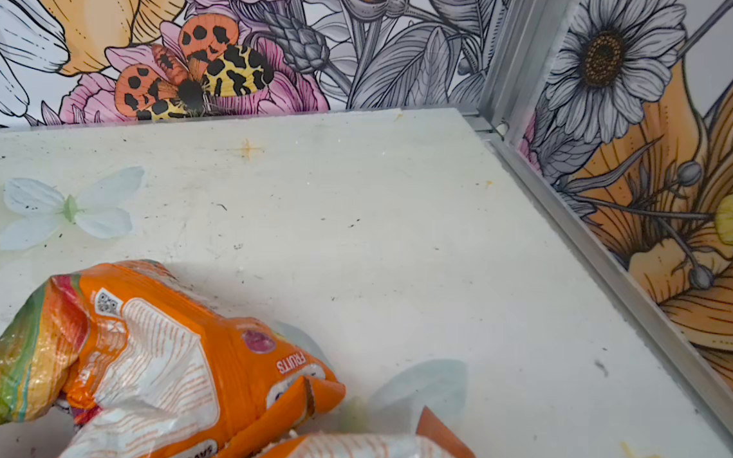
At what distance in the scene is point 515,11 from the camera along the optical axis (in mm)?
456

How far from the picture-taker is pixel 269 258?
268 millimetres

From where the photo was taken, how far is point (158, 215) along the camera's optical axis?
28.1 cm

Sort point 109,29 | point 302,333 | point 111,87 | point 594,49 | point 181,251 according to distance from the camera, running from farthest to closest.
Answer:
point 594,49, point 111,87, point 109,29, point 181,251, point 302,333

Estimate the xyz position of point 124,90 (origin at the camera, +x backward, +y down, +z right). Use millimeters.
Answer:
(-387, -125, -232)

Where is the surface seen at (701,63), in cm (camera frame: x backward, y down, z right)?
(-34.0, -9.4, 20.1)

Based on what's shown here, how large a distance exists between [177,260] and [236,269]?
39mm

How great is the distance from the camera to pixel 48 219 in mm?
262

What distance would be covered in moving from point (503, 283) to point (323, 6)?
27.4 cm

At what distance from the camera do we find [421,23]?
0.442 m

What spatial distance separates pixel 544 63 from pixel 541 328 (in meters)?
0.286

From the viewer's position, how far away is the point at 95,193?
0.948ft

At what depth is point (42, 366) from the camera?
13.6 cm

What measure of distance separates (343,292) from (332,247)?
3.7 centimetres

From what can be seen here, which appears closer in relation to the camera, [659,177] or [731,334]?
[731,334]

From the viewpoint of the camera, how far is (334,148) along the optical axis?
372 mm

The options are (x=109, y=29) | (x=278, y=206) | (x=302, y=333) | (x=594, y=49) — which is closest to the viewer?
(x=302, y=333)

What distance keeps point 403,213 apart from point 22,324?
9.56 inches

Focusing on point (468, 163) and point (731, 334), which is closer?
point (731, 334)

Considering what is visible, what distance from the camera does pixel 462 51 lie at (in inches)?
18.56

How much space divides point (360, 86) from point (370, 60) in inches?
0.96

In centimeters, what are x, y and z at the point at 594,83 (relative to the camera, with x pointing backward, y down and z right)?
(-41.8, -10.7, 17.6)

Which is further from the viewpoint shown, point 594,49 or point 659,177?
point 594,49
